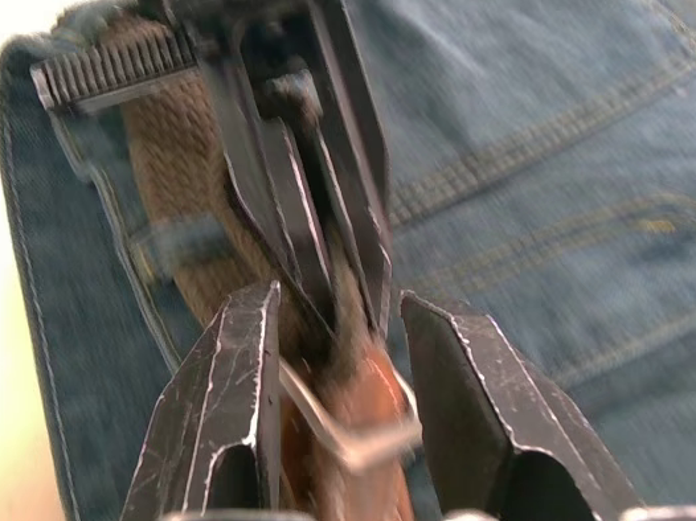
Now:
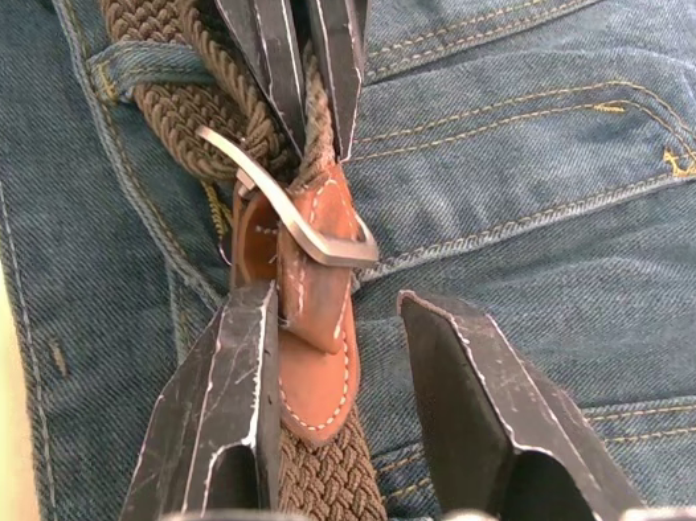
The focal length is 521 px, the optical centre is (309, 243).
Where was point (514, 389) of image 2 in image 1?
on the gripper
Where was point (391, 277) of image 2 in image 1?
hidden
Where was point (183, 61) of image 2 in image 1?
[218, 239]
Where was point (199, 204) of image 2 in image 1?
hidden
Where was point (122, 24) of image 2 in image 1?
[159, 206]
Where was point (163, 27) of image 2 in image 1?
[198, 205]
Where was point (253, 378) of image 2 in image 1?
on the gripper
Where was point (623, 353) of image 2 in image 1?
out of view
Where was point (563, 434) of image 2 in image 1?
on the gripper
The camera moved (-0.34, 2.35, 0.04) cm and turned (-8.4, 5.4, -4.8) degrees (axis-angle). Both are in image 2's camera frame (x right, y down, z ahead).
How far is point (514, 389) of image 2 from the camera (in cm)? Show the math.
In image 1: it moves with the camera, so can't triangulate
Estimated depth ≈ 6.6 cm
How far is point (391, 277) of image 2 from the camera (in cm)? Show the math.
In image 1: hidden, so can't triangulate
Estimated depth ≈ 13.9 cm
